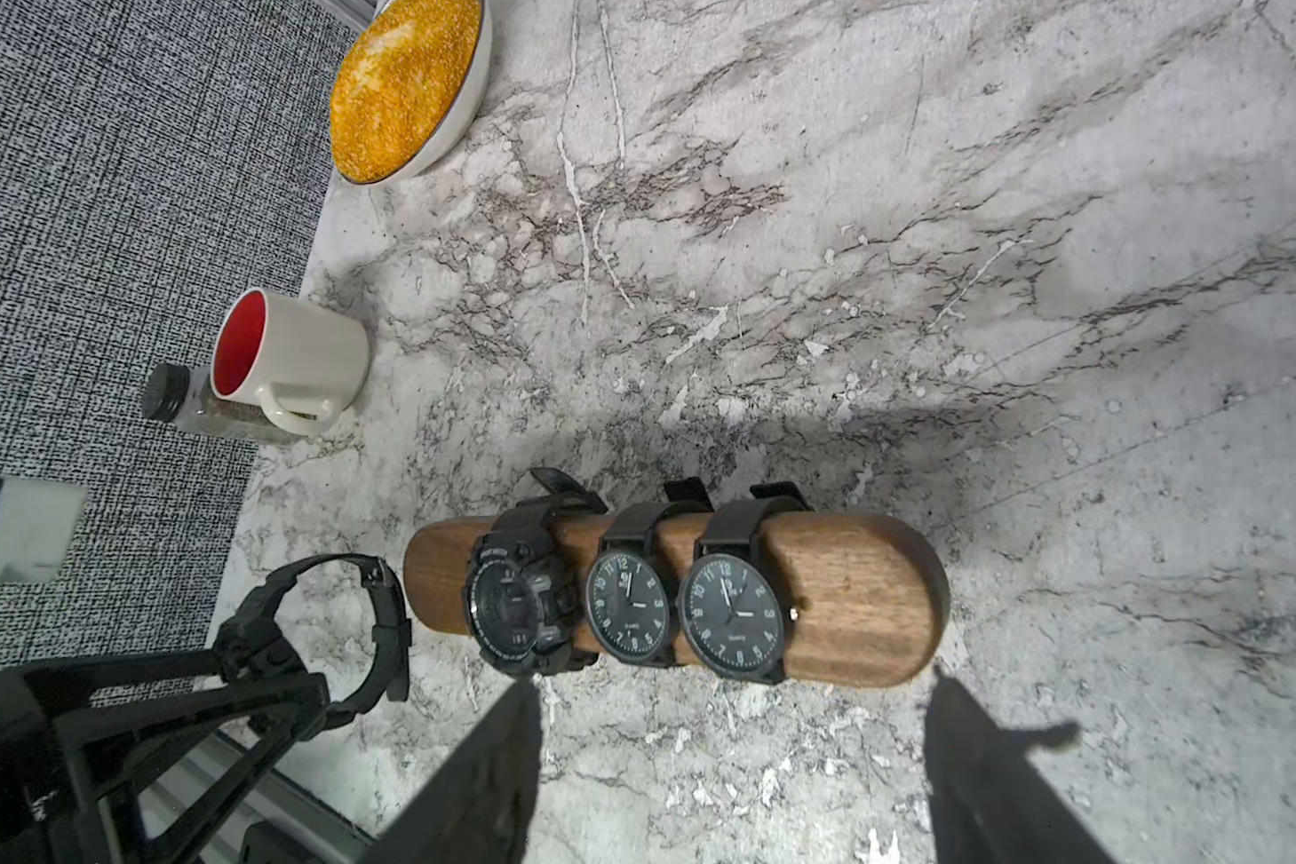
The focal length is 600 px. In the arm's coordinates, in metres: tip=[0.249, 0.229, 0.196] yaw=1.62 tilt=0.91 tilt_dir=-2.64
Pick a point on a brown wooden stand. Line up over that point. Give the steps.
Brown wooden stand: at (859, 566)
Where the gripper would land: (907, 663)
Offset right in the picture ≈ -0.011 m
Offset up in the picture ≈ 0.027 m
Picture right, in the arm's axes = (cos(yaw), sin(yaw)) = (cos(1.62), sin(1.62)) = (-0.049, 0.999)
Picture up, in the arm's axes = (-sin(yaw), cos(yaw)) = (-0.999, -0.049)
Move = offset right × picture right + offset up × picture up = -0.011 × (-0.049, 0.999) + 0.027 × (-0.999, -0.049) = (-0.026, -0.012) m
New position = tip + move = (0.249, 0.229) + (-0.026, -0.012) = (0.223, 0.217) m
Distance to move = √((-0.026)² + (-0.012)²) = 0.029 m
Lined up to begin with (within 0.02 m)? 0.029 ≥ 0.02, so no
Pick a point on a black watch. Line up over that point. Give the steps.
Black watch: at (735, 597)
Where the gripper would land: (907, 663)
Offset right in the picture ≈ -0.053 m
Offset up in the picture ≈ 0.018 m
Picture right, in the arm's axes = (cos(yaw), sin(yaw)) = (cos(1.62), sin(1.62)) = (-0.049, 0.999)
Picture up, in the arm's axes = (-sin(yaw), cos(yaw)) = (-0.999, -0.049)
Move = offset right × picture right + offset up × picture up = -0.053 × (-0.049, 0.999) + 0.018 × (-0.999, -0.049) = (-0.015, -0.054) m
New position = tip + move = (0.249, 0.229) + (-0.015, -0.054) = (0.234, 0.175) m
Distance to move = √((-0.015)² + (-0.054)²) = 0.056 m
Lined up to begin with (within 0.02 m)? 0.056 ≥ 0.02, so no
